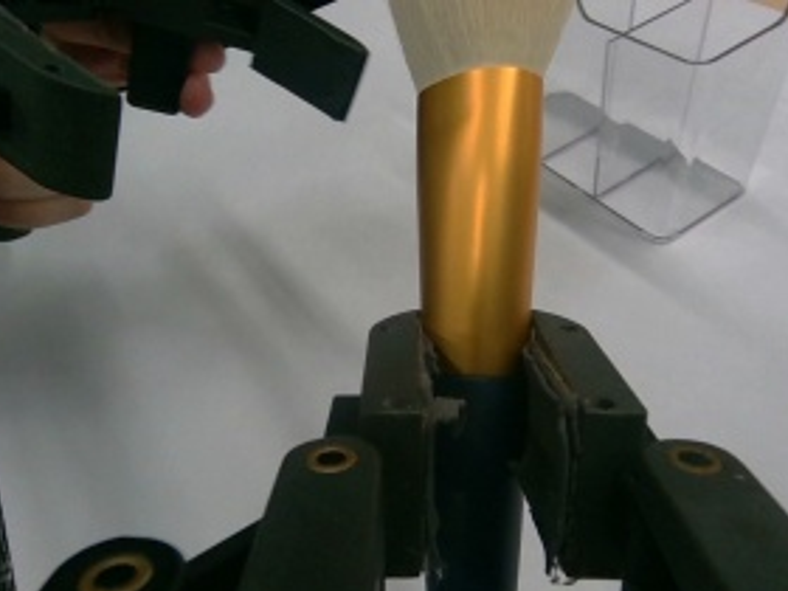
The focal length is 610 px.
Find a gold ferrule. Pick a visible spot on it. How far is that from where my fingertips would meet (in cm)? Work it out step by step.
Where the fingertips would meet: at (463, 373), depth ≈ 11.2 cm
Gold ferrule: at (479, 105), depth ≈ 7.9 cm
Ahead = object depth - fingertip depth = 7.9 - 11.2 = -3.3 cm
Right of the fingertips ≈ -0.1 cm
Down from the fingertips ≈ -3.6 cm
Total distance = sqrt(ahead^2 + right^2 + down^2) = sqrt((-3.3)^2 + (-0.1)^2 + (-3.6)^2) = 4.9 cm
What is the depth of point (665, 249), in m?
0.28
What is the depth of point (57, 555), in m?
0.23
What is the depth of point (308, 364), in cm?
26.5
